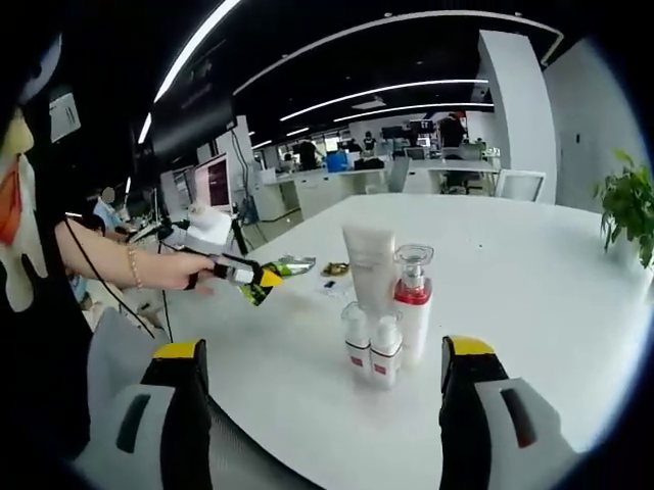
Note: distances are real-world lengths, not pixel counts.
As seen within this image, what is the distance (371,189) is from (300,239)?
1839 mm

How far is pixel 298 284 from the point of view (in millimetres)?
501

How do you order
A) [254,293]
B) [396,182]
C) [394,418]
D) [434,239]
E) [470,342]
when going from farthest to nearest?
[396,182], [434,239], [254,293], [394,418], [470,342]

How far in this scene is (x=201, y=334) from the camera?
37.8cm

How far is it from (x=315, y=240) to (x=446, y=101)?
619.2 cm

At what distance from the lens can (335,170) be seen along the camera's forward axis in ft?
9.497

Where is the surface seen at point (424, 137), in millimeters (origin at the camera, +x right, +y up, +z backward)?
(2365, 2547, -4231)

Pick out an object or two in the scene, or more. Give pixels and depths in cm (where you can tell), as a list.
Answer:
- white tube (369, 267): 23.3 cm
- sachet (290, 268): 39.9 cm
- table (531, 264)
- red collar (413, 301): 19.9 cm

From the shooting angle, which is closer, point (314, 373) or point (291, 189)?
point (314, 373)

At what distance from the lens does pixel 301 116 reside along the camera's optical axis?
4927 millimetres

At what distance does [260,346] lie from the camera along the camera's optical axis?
13.18 inches

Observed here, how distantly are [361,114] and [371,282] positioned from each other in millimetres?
6250

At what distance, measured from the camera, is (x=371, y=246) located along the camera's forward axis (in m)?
0.224

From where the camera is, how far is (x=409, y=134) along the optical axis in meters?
4.527

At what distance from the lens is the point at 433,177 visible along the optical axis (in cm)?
231.7

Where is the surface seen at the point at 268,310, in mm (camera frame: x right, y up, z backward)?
(-117, -138, -428)

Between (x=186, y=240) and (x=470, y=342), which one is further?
(x=186, y=240)

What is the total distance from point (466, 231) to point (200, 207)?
2.265ft
